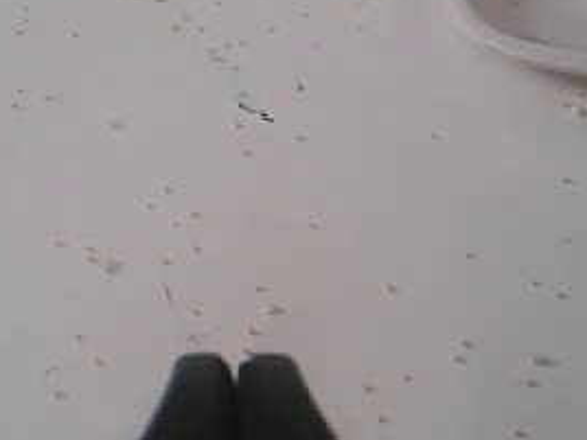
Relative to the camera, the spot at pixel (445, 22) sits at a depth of 34.6 cm.
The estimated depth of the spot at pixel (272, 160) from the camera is 31.2 cm.
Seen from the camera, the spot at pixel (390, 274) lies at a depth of 28.5 cm.
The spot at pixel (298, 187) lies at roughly 30.5 cm from the camera.
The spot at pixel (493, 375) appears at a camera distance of 26.6 cm.
